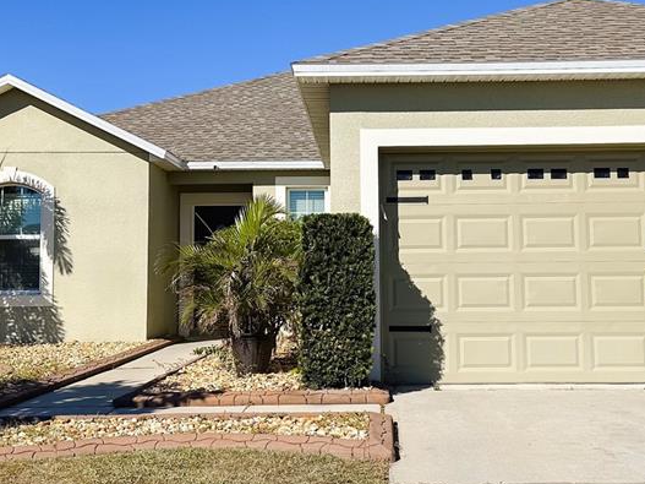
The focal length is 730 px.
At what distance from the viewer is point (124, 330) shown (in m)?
12.7

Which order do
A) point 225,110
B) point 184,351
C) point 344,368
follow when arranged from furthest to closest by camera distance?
point 225,110
point 184,351
point 344,368

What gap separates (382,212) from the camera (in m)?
8.34

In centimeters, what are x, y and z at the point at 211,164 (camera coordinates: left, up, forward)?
(205, 145, 1362)

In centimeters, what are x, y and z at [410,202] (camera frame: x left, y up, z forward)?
(-102, 46, 833)

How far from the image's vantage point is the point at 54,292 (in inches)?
502

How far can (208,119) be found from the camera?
1661 cm

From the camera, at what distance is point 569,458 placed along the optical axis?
5.28 metres

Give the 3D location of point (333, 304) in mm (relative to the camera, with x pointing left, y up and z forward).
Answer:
(-122, -624, 7480)

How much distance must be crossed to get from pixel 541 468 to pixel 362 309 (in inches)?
109

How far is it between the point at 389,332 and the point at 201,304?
86.3 inches

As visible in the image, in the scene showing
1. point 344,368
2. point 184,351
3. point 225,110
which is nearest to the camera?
point 344,368

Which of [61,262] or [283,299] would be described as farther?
[61,262]

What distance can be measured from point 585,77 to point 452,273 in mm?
2679

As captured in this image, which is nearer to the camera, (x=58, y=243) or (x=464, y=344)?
(x=464, y=344)

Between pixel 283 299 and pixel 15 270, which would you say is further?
pixel 15 270

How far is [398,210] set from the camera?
8.34 metres

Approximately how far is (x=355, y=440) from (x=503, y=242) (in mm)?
3439

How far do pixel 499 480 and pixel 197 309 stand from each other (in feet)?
15.5

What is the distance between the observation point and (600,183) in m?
8.21

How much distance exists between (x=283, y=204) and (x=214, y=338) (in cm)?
279

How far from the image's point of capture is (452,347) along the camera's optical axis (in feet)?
27.0

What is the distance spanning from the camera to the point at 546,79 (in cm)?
800
